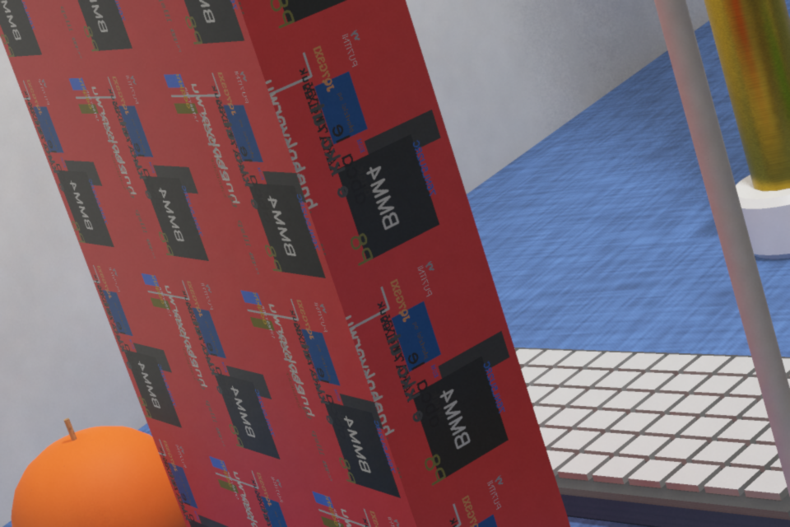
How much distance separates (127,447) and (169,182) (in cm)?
21.9

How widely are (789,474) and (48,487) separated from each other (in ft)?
1.069

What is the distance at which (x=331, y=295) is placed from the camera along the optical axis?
55.1cm

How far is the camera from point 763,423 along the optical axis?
741mm

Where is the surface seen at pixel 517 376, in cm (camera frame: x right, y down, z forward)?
(4.0, 3.7, 58.8)

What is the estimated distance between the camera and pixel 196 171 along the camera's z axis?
0.592 m

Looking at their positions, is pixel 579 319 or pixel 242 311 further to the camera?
pixel 579 319

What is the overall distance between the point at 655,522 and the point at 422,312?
0.200 meters

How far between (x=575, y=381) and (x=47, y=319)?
1.014ft

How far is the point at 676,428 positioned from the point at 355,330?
253 mm

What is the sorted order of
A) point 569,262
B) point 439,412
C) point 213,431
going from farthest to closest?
point 569,262
point 213,431
point 439,412

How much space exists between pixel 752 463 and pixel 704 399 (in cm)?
7.5

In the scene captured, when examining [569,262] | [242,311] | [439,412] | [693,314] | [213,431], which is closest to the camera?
[439,412]

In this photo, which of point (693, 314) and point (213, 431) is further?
point (693, 314)

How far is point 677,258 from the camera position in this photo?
1.022 metres

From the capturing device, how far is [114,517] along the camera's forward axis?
77.9 cm

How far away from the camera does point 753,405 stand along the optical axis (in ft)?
2.511

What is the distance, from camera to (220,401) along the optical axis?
2.151 feet

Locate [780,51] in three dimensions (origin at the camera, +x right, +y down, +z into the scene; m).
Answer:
(0.202, -0.111, 0.943)

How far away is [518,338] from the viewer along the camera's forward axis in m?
0.979

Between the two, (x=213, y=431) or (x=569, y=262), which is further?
(x=569, y=262)

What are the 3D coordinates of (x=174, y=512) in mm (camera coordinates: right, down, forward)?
(-98, 110, 797)

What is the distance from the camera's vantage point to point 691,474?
717 mm
